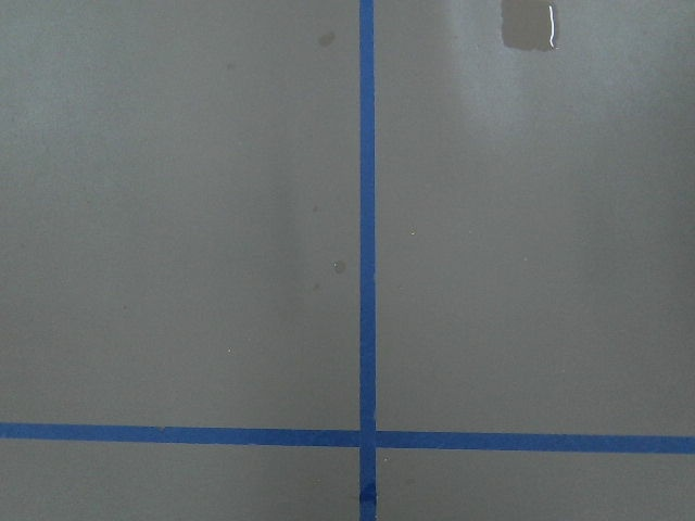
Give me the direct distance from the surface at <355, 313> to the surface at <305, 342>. 3.8 centimeters
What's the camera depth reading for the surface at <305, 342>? 32.7 centimeters
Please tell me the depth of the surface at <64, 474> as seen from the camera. 32.7 centimeters
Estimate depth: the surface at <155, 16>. 37.4 centimeters
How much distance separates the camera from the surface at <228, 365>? 32.9 centimeters
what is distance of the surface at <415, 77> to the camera 34.9 centimeters
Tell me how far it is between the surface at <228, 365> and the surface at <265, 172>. 13.3 centimeters
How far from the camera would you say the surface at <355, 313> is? 32.7 centimeters
